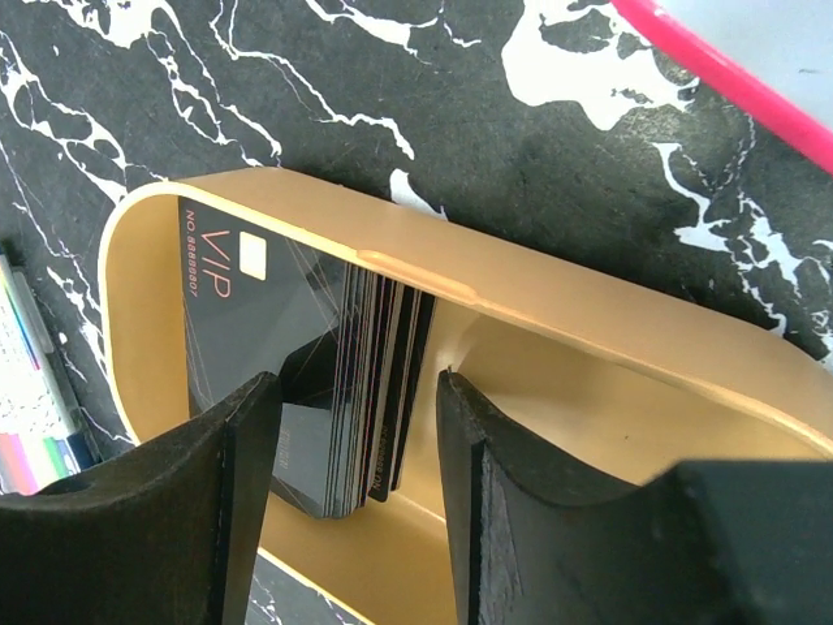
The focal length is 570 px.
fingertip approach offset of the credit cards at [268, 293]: 1.0 centimetres.
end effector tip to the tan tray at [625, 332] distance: 7.4 centimetres.
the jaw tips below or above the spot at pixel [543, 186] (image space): Below.
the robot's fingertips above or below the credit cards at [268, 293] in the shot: Below.
